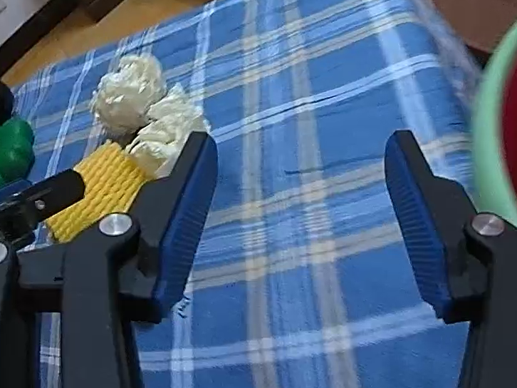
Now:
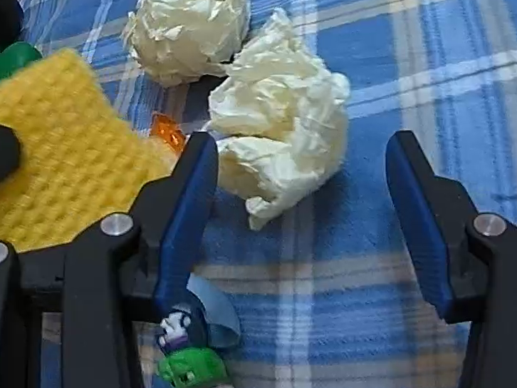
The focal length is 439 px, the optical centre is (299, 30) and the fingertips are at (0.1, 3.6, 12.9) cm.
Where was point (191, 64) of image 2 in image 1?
[130, 118]
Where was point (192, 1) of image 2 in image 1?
[129, 81]
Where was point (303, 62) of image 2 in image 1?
[188, 108]
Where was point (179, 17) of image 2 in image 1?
[122, 90]
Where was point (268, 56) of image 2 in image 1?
[168, 106]
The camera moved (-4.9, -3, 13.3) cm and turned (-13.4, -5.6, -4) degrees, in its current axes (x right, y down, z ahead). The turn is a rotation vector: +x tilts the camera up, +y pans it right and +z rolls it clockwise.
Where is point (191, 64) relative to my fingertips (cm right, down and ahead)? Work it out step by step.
In image 1: (130, 118)
Lens distortion: too large to triangulate
Depth ≈ 18.4 cm
Right of the camera = (x − centre x) × depth / focal length = (191 − 299) × 18.4 / 439 = -4.5 cm
Down from the camera = (y − centre y) × depth / focal length = (64 − 30) × 18.4 / 439 = 1.4 cm
Offset = (right, down, depth) − fingertips = (-4.5, 1.4, 18.4) − (0.1, 3.6, 12.9) = (-4.6, -2.2, 5.5) cm
If I closed now, would that point be between the fingertips? no
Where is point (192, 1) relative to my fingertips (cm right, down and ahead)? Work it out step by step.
In image 1: (129, 81)
Lens distortion: too large to triangulate
Depth ≈ 18.1 cm
Right of the camera = (x − centre x) × depth / focal length = (192 − 299) × 18.1 / 439 = -4.4 cm
Down from the camera = (y − centre y) × depth / focal length = (1 − 30) × 18.1 / 439 = -1.2 cm
Offset = (right, down, depth) − fingertips = (-4.4, -1.2, 18.1) − (0.1, 3.6, 12.9) = (-4.5, -4.8, 5.2) cm
If I closed now, would that point be between the fingertips? no
